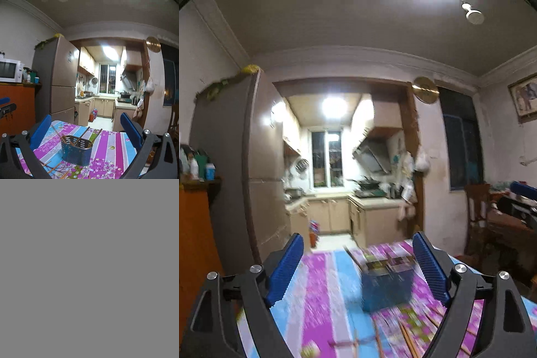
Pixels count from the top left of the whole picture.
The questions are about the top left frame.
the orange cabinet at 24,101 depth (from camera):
78.6 cm.
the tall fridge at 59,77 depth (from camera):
103.4 cm.
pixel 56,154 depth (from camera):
33.6 cm.
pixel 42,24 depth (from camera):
113.2 cm.
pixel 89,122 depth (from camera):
257.6 cm.
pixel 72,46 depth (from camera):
122.9 cm.
